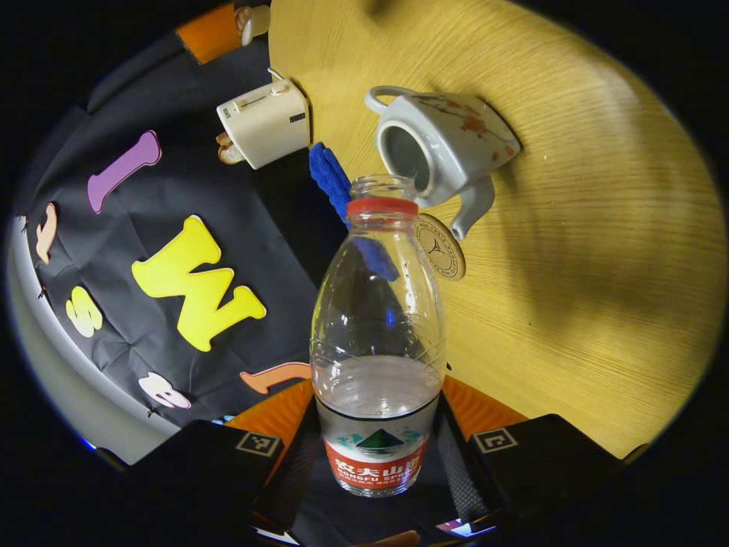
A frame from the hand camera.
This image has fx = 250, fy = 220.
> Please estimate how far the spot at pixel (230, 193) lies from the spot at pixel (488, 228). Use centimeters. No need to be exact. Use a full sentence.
As the crow flies, the spot at pixel (230, 193) to the spot at pixel (488, 228) is 54 centimeters.
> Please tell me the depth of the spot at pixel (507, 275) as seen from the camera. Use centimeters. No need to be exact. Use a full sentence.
From where the picture was taken, the spot at pixel (507, 275) is about 21 centimeters away.
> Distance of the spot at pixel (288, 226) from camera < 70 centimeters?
yes
